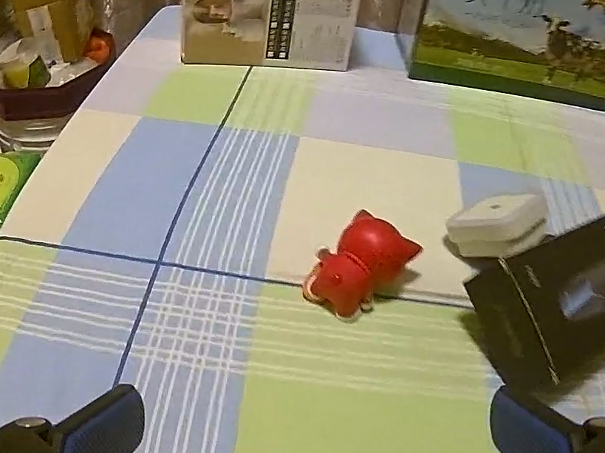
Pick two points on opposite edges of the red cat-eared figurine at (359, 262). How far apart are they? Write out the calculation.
Physical span ≈ 6.5 cm
Endpoints: (324, 302), (393, 226)
Span in the image = √((393 - 324)² + (302 - 226)²) = 103 px
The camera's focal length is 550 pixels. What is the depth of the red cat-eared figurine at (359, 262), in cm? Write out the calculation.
Distance from the camera = focal length × physical span / span in the image = 550 × 6.5 / 103 = 34.7 cm
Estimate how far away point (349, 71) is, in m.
0.58
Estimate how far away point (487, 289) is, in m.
0.32
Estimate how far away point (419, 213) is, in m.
0.43
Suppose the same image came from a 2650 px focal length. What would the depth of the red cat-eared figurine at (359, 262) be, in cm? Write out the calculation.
Distance from the camera = focal length × physical span / span in the image = 2650 × 6.5 / 103 = 167.2 cm
